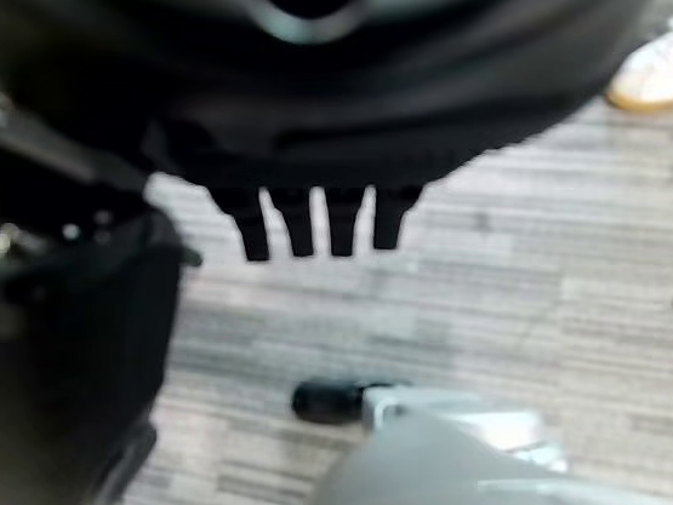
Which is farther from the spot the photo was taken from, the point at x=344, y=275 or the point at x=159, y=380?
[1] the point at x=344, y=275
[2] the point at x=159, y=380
1
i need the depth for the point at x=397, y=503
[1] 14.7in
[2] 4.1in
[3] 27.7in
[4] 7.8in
2
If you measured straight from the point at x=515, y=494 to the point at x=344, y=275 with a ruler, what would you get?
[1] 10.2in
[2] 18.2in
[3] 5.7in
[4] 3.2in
2
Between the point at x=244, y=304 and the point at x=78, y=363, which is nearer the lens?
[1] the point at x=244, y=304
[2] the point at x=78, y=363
2
